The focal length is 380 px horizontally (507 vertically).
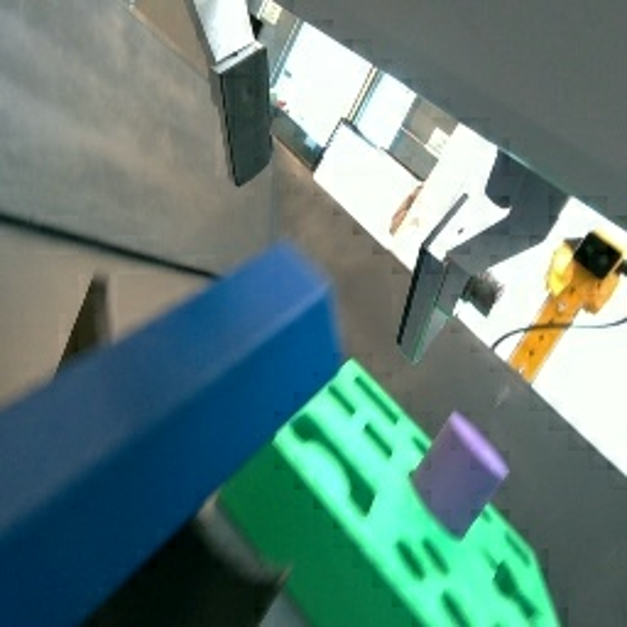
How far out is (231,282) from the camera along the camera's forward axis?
0.13m

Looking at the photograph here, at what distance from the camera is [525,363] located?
52.6cm

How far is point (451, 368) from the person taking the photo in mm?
507

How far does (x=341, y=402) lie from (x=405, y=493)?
8.4 centimetres

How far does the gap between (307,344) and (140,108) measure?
1.210 feet

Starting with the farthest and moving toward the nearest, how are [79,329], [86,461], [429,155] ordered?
[429,155] > [79,329] > [86,461]

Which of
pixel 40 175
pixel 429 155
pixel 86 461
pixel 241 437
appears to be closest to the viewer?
pixel 86 461

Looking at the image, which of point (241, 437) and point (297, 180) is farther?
point (297, 180)

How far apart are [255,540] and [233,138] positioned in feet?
0.55

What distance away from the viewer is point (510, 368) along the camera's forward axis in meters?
0.48

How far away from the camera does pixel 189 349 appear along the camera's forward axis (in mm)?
112

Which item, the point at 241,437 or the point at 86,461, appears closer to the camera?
the point at 86,461

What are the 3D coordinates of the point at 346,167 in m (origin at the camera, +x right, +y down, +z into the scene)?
(0.183, -0.499, 1.743)

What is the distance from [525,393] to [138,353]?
1.611 feet

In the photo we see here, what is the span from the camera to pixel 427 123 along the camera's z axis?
14.124ft

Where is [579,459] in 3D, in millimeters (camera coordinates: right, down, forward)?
(319, 128, 442)

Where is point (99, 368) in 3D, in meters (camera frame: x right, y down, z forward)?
(-0.057, 0.011, 0.104)

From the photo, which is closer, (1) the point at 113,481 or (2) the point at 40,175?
(1) the point at 113,481

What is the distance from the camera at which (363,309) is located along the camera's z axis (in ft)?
1.83

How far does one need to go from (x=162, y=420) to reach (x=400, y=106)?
4660mm

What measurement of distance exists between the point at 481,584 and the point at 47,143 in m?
0.41

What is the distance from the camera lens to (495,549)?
31.7 cm

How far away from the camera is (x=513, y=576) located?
303 mm
